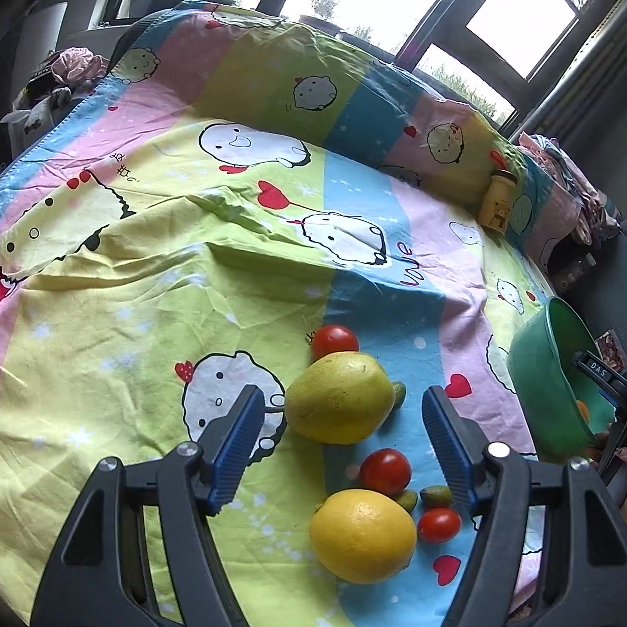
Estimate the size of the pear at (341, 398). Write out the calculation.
Actual size ≈ 5.7 cm
Edges: (303, 435), (378, 363)
Size in pixels = √((378 - 303)² + (435 - 363)²) = 104 px
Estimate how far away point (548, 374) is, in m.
0.229
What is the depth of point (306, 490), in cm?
15.0
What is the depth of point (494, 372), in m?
0.249
